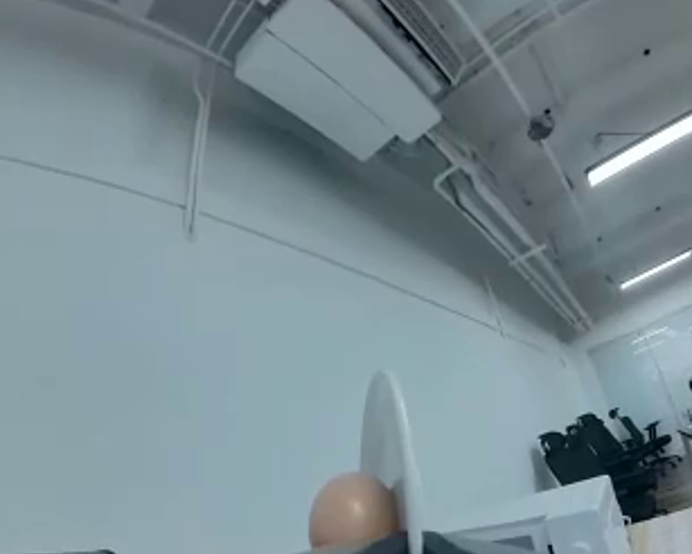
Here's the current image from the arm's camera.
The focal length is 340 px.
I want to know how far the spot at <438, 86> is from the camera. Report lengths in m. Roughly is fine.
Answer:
1.7
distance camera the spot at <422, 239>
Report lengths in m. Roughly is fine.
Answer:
2.6
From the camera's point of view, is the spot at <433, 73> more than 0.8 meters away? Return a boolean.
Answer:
true
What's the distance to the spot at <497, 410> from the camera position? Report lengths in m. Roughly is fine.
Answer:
2.0
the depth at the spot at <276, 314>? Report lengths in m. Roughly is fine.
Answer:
1.2
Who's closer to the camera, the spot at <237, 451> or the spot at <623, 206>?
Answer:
spot at <237, 451>
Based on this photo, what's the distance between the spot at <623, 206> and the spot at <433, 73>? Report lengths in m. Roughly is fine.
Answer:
3.8
